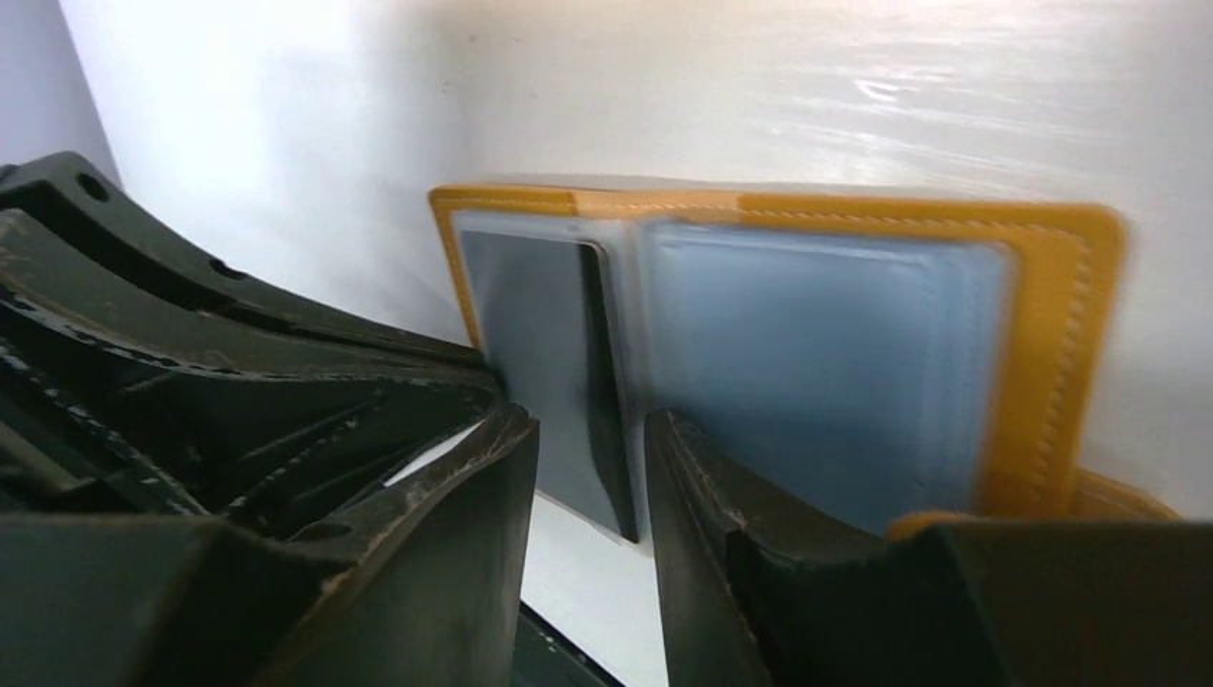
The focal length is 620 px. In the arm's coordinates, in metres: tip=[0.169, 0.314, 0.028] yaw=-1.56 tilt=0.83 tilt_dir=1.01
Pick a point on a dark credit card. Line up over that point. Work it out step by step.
Dark credit card: pixel (537, 345)
Where the gripper would land: (631, 393)
Gap right in the picture: about -0.032 m
Gap up in the picture: about 0.003 m
Picture right, in the arm's axes = (cos(yaw), sin(yaw)) = (cos(-1.56), sin(-1.56)) = (0.011, -1.000)
Picture up, in the arm's axes = (-sin(yaw), cos(yaw)) = (1.000, 0.011)
Move = gap right * picture right + gap up * picture up = -0.032 * (0.011, -1.000) + 0.003 * (1.000, 0.011) = (0.003, 0.032) m
New position = tip + move = (0.169, 0.314) + (0.003, 0.032) = (0.172, 0.346) m
Length of the move = sqrt(0.003^2 + 0.032^2) = 0.032 m
Lined up to begin with (within 0.02 m)? 0.032 >= 0.02, so no
